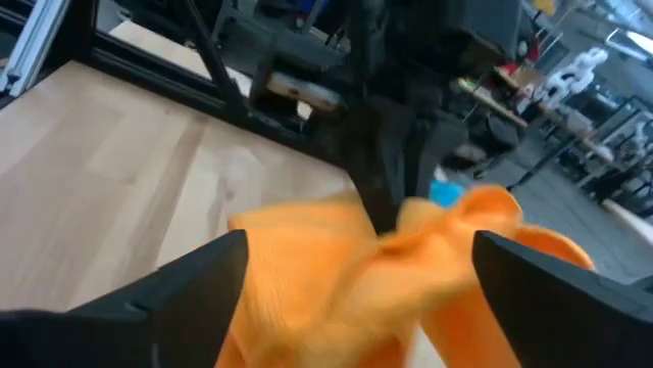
Is the point at (447, 16) nearer the camera than the point at (588, 224), or is it the reverse?
The point at (447, 16).
How far is the point at (102, 282) from where the picture was taken?
26.3 centimetres.
Which is closest to the camera between the point at (638, 81) and the point at (534, 341)?
The point at (534, 341).
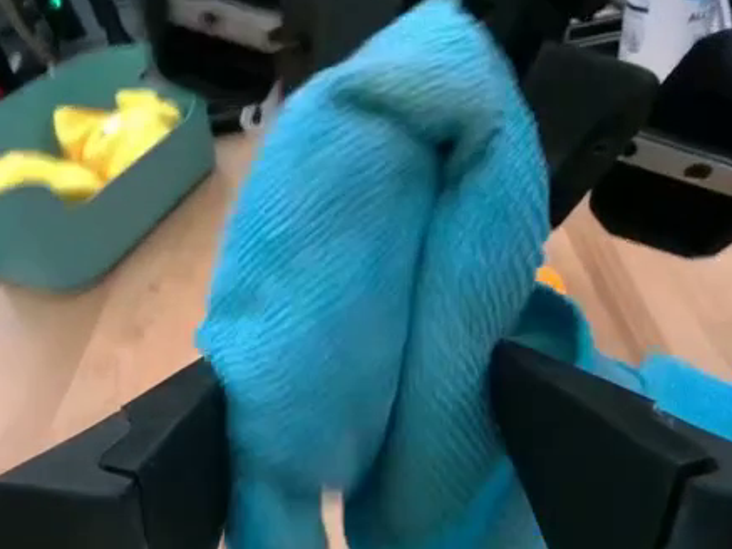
Is the point at (220, 181) nearer the camera than the point at (488, 2), or is it the reverse?
The point at (488, 2).
How far is the point at (10, 153) from where the picture was taken?
53.3 centimetres.
Which is closest to the camera between the point at (183, 203) and the point at (342, 82)?
The point at (342, 82).
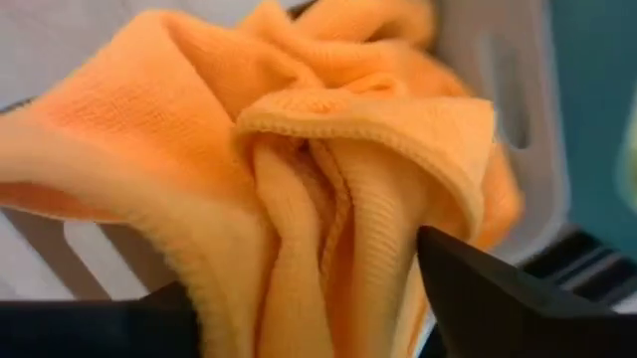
Is the point at (106, 284) nearer the camera than the point at (67, 143), or is it the reverse?
The point at (67, 143).
How far is the point at (401, 294) from where the picture was taken?
10.1 centimetres.
Which is closest to the camera between the point at (228, 314) and the point at (314, 159)?
The point at (228, 314).
